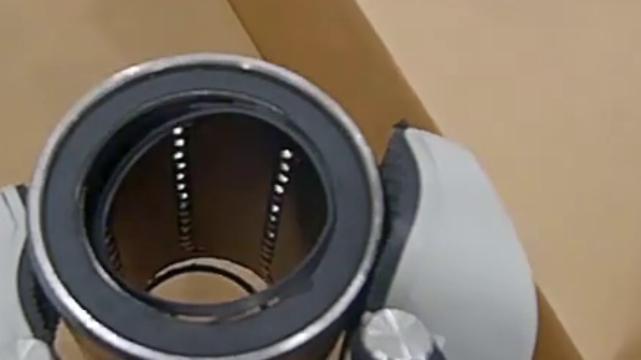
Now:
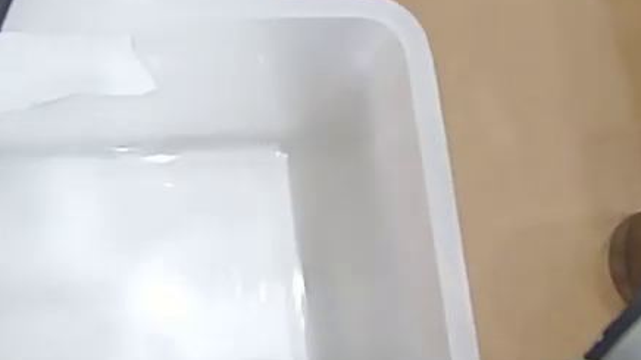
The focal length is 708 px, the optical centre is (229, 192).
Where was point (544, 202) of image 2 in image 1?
hidden
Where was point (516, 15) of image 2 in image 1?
out of view
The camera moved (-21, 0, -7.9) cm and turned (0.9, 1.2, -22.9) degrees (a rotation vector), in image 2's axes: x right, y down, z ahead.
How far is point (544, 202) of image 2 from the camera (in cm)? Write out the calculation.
Match in image 1: hidden, so can't triangulate
Depth by eye: about 29.8 cm
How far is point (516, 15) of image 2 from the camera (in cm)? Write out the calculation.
Match in image 1: out of view, so can't triangulate
Depth by eye: about 31.9 cm
